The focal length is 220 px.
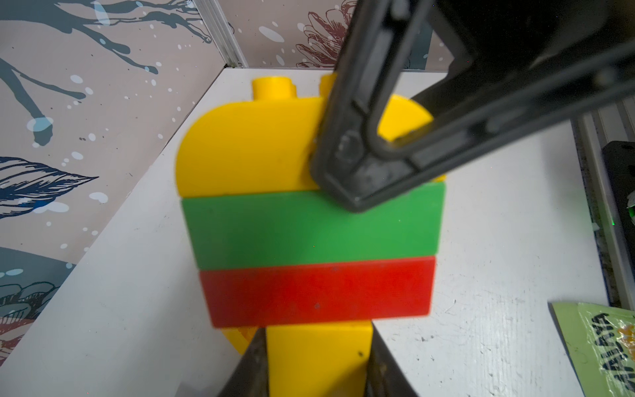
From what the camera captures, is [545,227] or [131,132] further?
[131,132]

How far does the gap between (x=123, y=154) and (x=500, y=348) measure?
65.3 cm

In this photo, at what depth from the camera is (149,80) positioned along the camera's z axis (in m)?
0.471

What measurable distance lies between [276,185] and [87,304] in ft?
1.567

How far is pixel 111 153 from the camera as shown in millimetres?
432

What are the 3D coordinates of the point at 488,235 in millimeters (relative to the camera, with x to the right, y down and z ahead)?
(212, 48, 273)

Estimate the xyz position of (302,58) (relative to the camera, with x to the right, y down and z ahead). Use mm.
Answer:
(-34, -326, 573)

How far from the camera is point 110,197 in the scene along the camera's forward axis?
439 millimetres

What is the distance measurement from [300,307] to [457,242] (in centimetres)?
28.1

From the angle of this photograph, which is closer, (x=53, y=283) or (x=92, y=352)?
(x=92, y=352)

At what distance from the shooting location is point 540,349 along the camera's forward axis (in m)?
0.215

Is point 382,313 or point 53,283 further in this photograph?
point 53,283

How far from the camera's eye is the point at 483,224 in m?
0.281

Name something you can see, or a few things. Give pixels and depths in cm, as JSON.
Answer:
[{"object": "stick", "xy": [319, 373], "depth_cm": 7.1}]

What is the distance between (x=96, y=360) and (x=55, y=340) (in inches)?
3.51

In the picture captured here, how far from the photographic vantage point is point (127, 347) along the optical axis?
11.74 inches

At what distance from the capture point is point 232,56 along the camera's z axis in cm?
62.8

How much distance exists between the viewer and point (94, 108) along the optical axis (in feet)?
1.309
